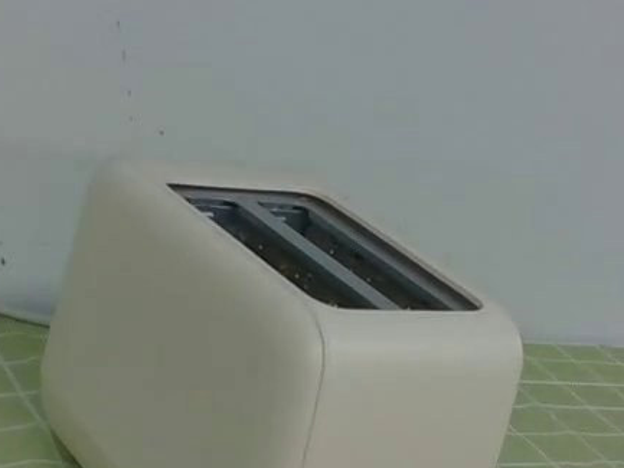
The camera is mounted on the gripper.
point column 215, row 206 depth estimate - 0.639 m
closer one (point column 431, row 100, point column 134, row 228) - point column 134, row 228
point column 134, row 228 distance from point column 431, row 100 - 0.379 m
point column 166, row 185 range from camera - 0.637 m
